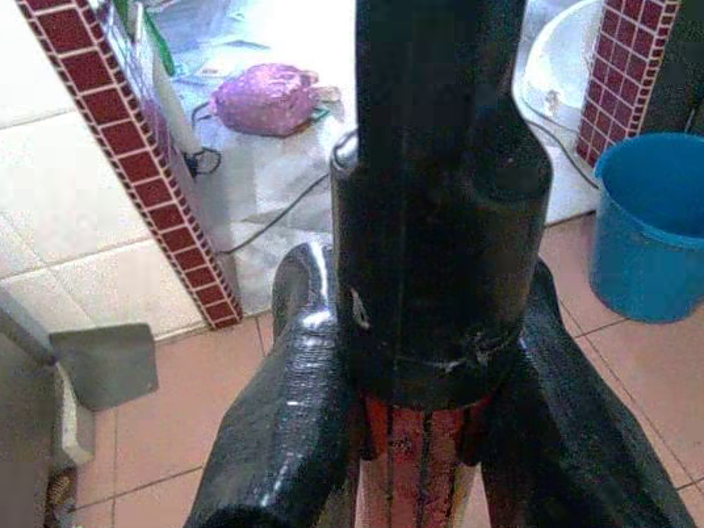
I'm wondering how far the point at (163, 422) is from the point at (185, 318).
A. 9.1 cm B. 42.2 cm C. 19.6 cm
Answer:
C
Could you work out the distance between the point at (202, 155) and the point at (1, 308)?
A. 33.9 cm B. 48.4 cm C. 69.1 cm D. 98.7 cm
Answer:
C
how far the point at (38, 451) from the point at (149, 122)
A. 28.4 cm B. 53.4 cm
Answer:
B
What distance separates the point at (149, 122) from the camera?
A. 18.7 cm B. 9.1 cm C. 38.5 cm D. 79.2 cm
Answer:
D
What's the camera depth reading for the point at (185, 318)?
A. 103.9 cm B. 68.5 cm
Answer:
A
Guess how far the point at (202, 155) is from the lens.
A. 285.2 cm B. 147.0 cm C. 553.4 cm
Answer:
B
